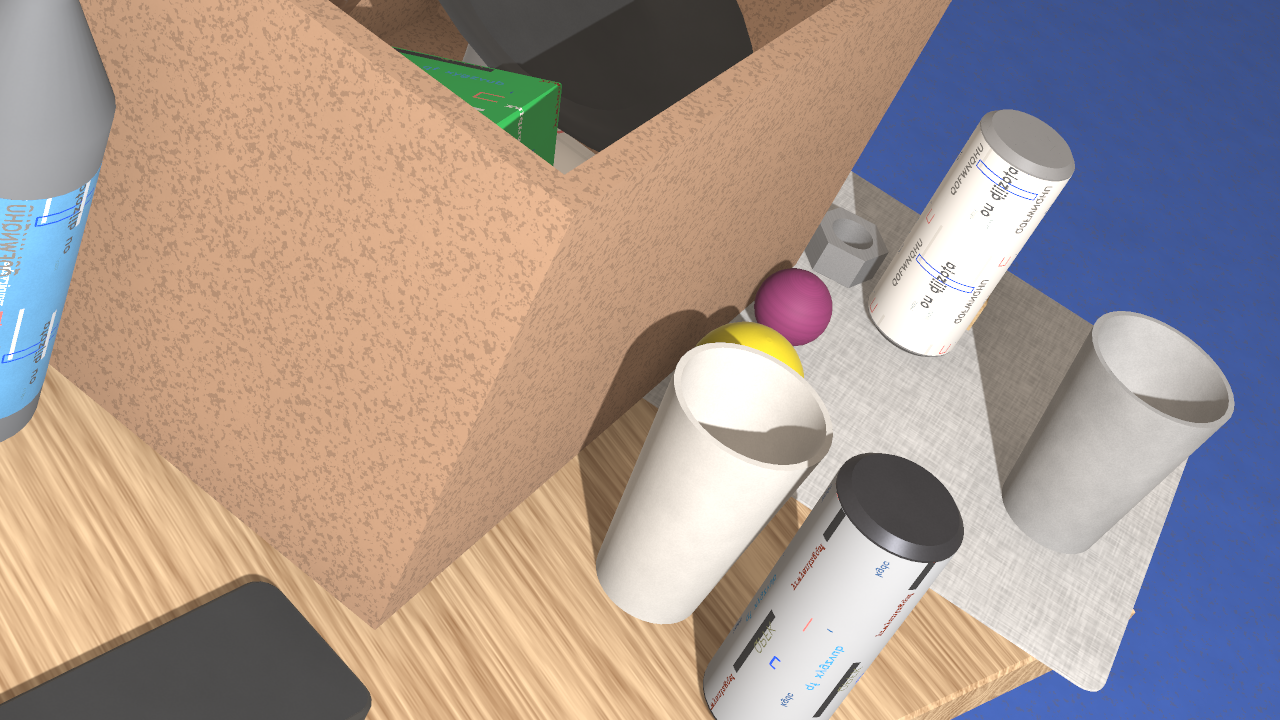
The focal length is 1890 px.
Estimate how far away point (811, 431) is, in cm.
76.7
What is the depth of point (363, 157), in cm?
63.8
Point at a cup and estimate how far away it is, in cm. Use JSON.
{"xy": [707, 483], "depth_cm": 73.6}
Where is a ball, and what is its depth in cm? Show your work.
Pixel: (794, 305)
Edges: (762, 283), (827, 325)
Apparent span = √((827 - 762)² + (325 - 283)²) = 77 px
True span ≈ 3.9 cm
Depth = focal length · true span / apparent span = 1890 · 3.9 / 77 = 95.7 cm
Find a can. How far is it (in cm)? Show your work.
Pixel: (970, 232)
Edges: (899, 347), (1042, 122)
Apparent span = √((1042 - 899)² + (347 - 122)²) = 267 px
True span ≈ 13.9 cm
Depth = focal length · true span / apparent span = 1890 · 13.9 / 267 = 98.4 cm
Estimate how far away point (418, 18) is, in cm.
104.6
